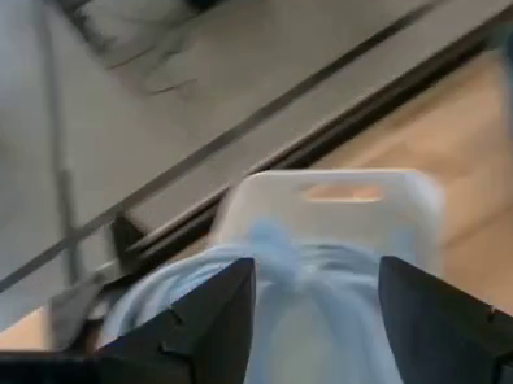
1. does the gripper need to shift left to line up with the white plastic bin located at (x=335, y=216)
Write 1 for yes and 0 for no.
0
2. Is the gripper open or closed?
The gripper is open, with a wide gap between its two black fingers.
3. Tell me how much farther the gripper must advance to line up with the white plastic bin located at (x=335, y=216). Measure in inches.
Approximately 7.1 inches.
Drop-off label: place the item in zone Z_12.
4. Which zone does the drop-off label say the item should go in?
Zone Z_12
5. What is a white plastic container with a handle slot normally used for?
Holding and carrying things
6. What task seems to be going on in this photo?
A gripper seems to be handling pale blue, cable-like strands at a white container.
